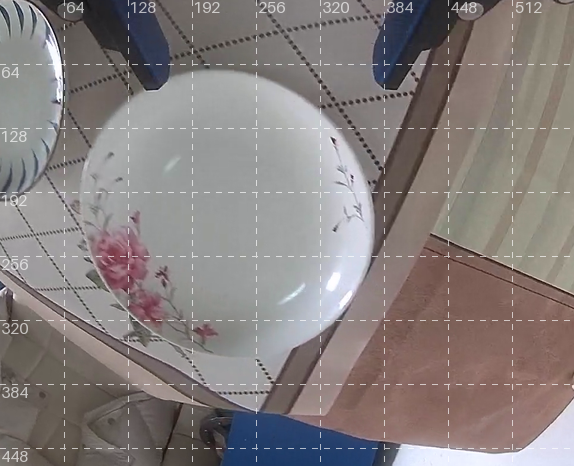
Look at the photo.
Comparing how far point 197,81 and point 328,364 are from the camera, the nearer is point 197,81.
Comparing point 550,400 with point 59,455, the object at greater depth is point 59,455.
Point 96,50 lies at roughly 23.3 centimetres from the camera.
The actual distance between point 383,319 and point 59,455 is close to 74.4 centimetres.
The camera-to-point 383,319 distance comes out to 28.9 centimetres.
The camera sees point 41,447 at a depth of 54.6 centimetres.
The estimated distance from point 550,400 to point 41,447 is 89.2 centimetres.
